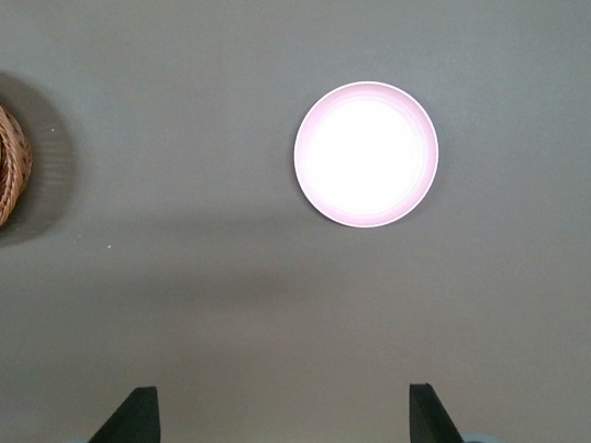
Need depth of point 232,52 from the camera.

592 mm

Does point 104,185 or point 155,425 sit farther from the camera?

point 104,185

what's the real distance point 58,52 to point 132,85

110 mm

How far away from the viewer does point 168,206 sit?

632 mm

Guess how far point 132,85 is from the lens.

609 mm

